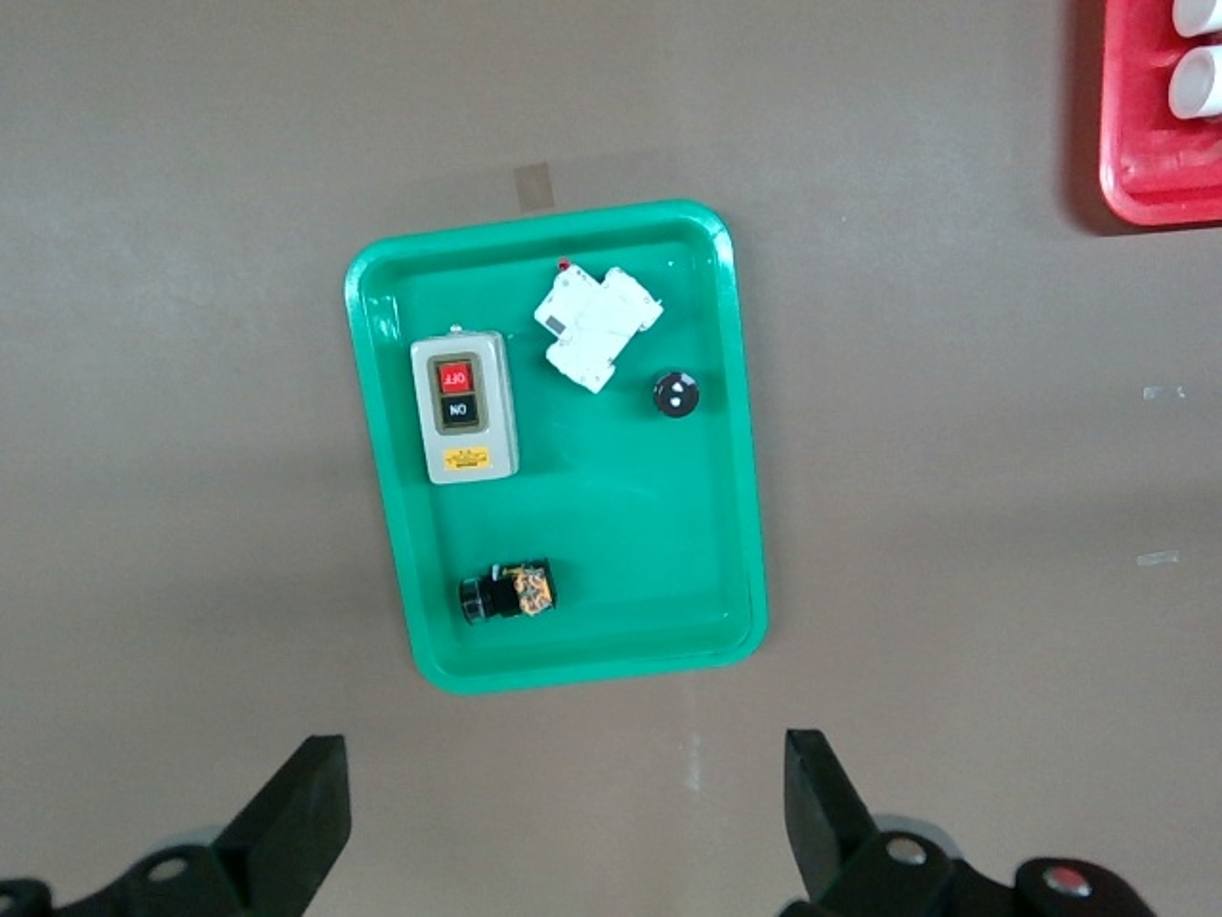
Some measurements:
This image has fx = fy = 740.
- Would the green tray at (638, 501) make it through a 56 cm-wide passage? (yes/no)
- Yes.
